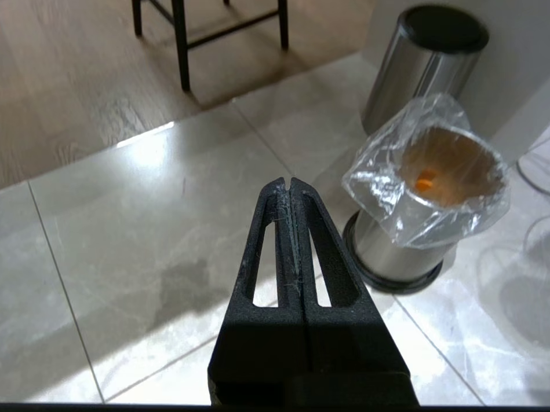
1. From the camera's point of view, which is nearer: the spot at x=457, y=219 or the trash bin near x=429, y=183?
The spot at x=457, y=219, it seems.
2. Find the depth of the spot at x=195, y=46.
Around 117 cm.
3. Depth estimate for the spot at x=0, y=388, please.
Close to 70 cm.
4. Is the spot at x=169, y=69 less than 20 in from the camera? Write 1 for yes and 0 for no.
0
